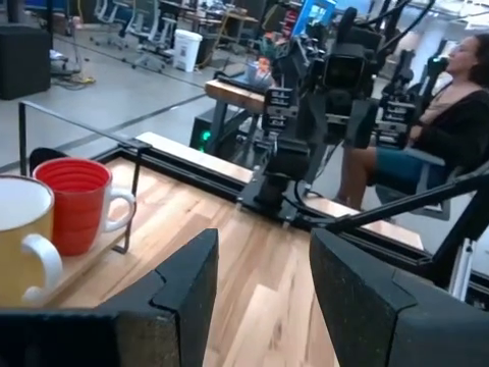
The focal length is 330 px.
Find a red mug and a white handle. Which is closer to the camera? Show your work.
Red mug: pixel (76, 177), depth ≈ 42.5 cm
White handle: pixel (36, 245), depth ≈ 28.6 cm
Compare the depths: 28.6 < 42.5
Closer: white handle
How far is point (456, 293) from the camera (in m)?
0.578
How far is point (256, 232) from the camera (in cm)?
65.0
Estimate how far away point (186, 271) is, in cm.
7.4
